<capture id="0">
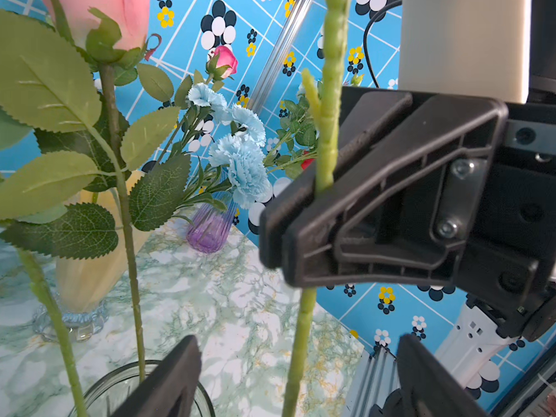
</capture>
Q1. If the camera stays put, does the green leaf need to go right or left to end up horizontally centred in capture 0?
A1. right

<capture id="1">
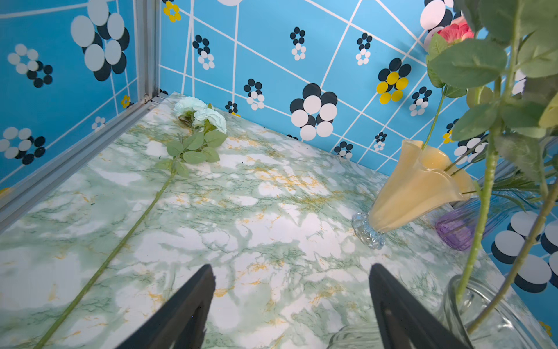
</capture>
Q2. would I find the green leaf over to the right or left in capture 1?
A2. right

